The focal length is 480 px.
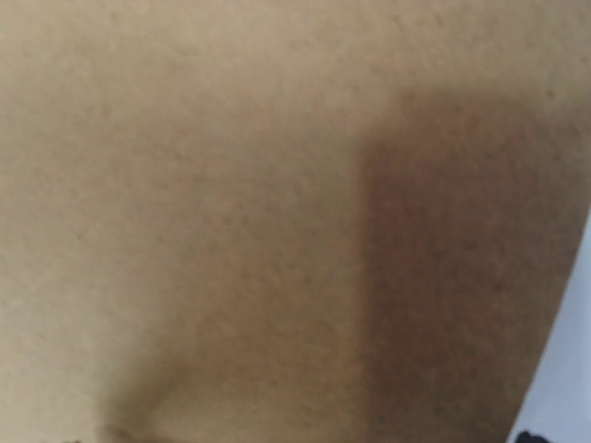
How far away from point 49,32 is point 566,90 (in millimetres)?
95

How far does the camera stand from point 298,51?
78 mm

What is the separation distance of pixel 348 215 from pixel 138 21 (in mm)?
51

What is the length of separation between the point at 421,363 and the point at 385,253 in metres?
0.023

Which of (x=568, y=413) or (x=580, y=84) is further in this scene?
(x=568, y=413)

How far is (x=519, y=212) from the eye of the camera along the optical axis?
3.14 inches

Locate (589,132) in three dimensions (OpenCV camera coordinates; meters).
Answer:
(0.051, -0.016, 0.075)

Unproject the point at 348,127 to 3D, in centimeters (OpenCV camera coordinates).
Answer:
(0.9, -1.6, 8.0)

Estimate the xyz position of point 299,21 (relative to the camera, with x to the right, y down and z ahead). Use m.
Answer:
(0.001, -0.034, 0.077)

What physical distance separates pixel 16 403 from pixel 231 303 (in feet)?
0.205

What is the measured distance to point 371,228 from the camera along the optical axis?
83 millimetres

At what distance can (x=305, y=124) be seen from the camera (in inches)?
3.18

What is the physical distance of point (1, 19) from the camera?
83 millimetres

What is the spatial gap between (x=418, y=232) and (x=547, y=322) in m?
0.031

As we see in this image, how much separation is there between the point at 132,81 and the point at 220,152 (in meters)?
0.021

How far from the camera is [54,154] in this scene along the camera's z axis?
8.7cm

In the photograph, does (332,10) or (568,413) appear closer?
(332,10)

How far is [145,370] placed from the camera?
9.5 cm

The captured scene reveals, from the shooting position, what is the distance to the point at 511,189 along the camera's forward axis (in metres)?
0.079

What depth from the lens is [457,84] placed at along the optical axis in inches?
3.02
